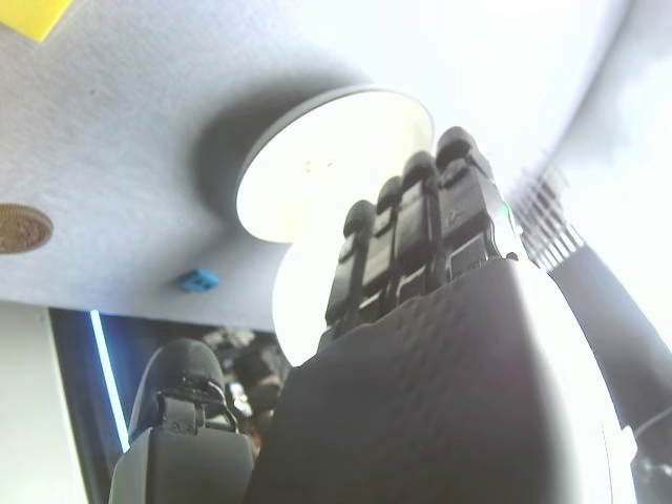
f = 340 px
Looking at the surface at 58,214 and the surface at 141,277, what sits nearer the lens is the surface at 58,214.
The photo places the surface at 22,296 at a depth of 10.9 inches.
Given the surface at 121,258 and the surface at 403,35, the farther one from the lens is the surface at 121,258.
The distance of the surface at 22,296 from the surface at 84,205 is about 4.6 inches.
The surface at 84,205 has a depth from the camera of 9.2 inches.
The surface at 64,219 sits 9.3 inches from the camera.
